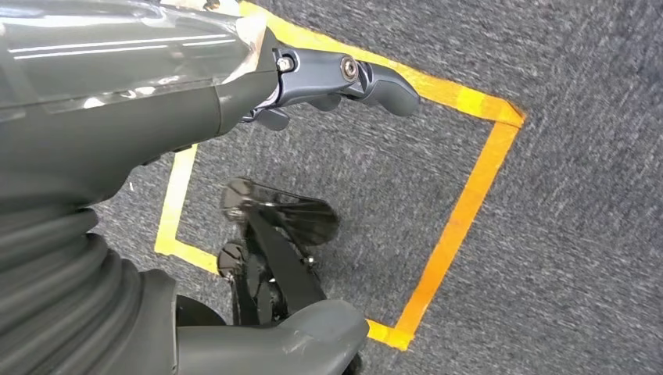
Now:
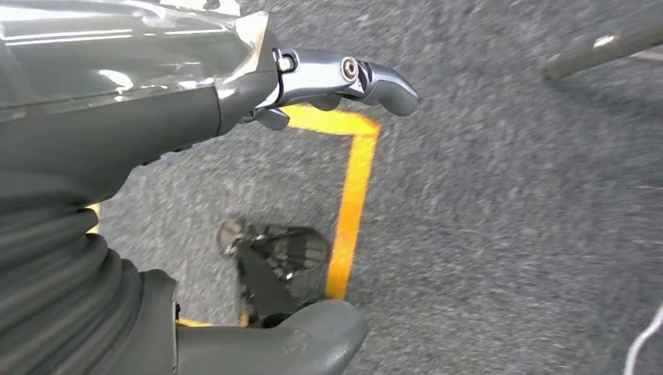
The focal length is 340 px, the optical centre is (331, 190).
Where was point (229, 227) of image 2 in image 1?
[236, 187]
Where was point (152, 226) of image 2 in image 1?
[158, 174]
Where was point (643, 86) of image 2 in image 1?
out of view
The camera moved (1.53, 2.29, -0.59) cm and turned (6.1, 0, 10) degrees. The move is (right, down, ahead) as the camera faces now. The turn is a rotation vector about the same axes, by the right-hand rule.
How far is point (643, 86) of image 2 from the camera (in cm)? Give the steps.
In image 1: out of view, so can't triangulate
Depth: about 47.4 cm
